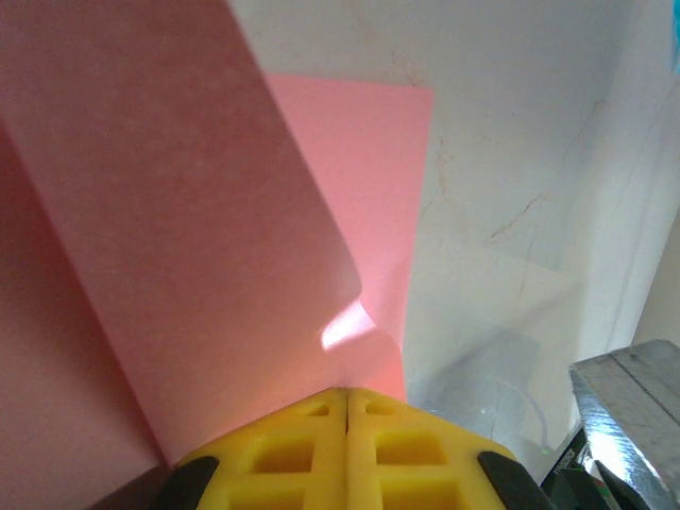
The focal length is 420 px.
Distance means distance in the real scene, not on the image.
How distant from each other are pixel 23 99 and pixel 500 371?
6.89 inches

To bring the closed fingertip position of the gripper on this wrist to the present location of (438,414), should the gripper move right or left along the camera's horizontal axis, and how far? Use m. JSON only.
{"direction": "right", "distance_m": 0.031}

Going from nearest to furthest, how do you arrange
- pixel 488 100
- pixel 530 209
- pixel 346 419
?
pixel 346 419
pixel 488 100
pixel 530 209

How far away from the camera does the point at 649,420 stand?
0.083 meters

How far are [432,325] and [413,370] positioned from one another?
0.044ft

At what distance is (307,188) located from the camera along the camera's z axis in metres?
0.069

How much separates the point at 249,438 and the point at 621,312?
0.407 m

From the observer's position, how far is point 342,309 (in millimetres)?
85

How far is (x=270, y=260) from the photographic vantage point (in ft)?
0.223

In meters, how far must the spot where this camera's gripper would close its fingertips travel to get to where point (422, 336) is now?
0.031

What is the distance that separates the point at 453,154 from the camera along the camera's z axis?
0.321 ft

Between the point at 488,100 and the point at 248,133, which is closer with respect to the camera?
the point at 248,133

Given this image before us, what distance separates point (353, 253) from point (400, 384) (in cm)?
4.8

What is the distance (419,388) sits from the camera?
0.121 meters

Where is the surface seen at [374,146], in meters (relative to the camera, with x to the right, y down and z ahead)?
(0.006, -0.020, 0.078)

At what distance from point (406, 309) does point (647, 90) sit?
20.4cm

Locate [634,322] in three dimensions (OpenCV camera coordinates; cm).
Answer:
(34.2, 7.9, 48.1)

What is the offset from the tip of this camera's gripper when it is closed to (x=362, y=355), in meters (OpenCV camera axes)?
(0.004, -0.012, 0.002)

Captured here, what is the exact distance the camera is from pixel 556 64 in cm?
12.5

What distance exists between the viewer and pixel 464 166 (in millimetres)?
103

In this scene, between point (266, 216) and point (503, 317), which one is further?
point (503, 317)

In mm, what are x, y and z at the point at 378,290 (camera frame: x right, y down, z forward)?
(8, 8, 92)

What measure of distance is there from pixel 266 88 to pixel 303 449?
5.9 centimetres

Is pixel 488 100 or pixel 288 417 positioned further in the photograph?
pixel 488 100

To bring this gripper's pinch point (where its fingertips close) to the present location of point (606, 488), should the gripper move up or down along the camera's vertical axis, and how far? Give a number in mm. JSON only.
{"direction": "down", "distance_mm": 41}

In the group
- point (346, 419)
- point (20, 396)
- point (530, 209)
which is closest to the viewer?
point (20, 396)

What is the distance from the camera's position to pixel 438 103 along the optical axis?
0.288 feet
